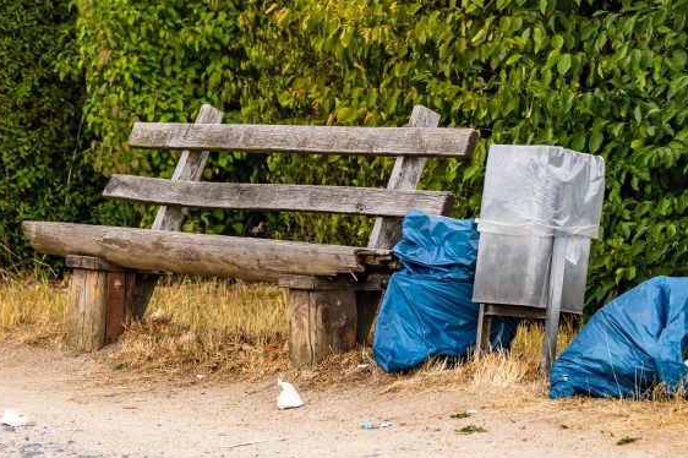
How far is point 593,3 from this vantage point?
49.8 ft

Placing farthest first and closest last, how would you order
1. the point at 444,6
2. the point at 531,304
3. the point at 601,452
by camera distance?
the point at 444,6 > the point at 531,304 > the point at 601,452

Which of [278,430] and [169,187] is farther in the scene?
[169,187]

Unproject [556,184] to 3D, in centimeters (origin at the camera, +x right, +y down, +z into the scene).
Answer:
(91, -19, 1335)

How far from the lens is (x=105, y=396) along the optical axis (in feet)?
47.6

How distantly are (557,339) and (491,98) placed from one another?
7.13 ft

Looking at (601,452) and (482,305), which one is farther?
(482,305)

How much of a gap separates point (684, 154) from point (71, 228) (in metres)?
3.43

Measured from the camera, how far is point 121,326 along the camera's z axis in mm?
16393

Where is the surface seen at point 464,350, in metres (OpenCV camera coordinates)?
(0.55, 0.55, 14.19)

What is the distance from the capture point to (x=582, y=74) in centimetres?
1547

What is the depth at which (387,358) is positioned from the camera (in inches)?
550

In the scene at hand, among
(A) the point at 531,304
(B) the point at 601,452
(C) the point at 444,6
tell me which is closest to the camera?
(B) the point at 601,452

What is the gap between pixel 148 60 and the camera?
785 inches

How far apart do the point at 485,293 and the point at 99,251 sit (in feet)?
9.60

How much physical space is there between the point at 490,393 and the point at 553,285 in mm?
620

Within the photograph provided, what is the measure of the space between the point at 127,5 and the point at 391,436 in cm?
796

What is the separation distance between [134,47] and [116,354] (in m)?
4.24

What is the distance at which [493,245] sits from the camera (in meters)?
13.5

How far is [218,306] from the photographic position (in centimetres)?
1857

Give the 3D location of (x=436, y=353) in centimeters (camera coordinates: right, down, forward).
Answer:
(41, 56, 1398)

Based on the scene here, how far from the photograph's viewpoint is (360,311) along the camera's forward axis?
14.9 m

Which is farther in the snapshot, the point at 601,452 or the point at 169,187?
the point at 169,187
